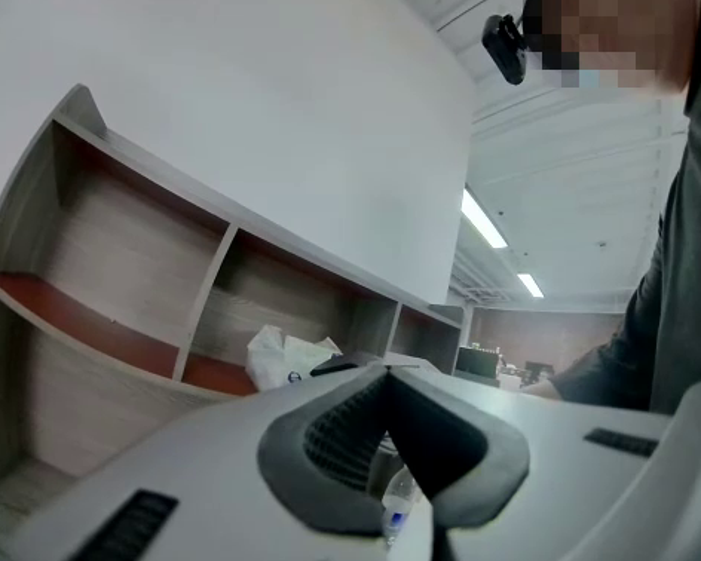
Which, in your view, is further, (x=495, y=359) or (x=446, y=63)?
(x=495, y=359)

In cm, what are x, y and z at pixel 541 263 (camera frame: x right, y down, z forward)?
(289.7, -22.5, 267.9)

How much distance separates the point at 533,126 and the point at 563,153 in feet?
1.228

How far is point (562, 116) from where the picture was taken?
2.874 feet

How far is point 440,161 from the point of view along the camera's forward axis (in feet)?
2.411

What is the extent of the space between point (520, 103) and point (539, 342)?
4.526 meters

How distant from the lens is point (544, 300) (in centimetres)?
352.4

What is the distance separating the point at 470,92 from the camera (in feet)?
3.061

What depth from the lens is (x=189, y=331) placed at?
0.801 feet

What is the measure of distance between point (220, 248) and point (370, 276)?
35.7cm

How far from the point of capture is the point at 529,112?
991 mm

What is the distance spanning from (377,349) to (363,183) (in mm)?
405

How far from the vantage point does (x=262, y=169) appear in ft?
1.356

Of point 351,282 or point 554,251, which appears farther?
point 554,251

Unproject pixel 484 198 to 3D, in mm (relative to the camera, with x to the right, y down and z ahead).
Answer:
(1417, -881, 2020)

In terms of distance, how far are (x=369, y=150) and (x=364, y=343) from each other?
497mm

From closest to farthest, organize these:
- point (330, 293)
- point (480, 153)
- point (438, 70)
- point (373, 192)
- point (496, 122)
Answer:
1. point (330, 293)
2. point (373, 192)
3. point (438, 70)
4. point (496, 122)
5. point (480, 153)

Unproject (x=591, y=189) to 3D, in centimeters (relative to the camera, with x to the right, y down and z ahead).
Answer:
(214.0, -80.7, 121.8)

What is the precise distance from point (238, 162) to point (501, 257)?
12.093 feet

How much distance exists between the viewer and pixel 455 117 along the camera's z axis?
2.667 feet

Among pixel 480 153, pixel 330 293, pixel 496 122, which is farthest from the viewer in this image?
pixel 480 153

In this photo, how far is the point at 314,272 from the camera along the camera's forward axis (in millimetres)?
409

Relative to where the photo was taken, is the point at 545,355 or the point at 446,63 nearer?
the point at 446,63
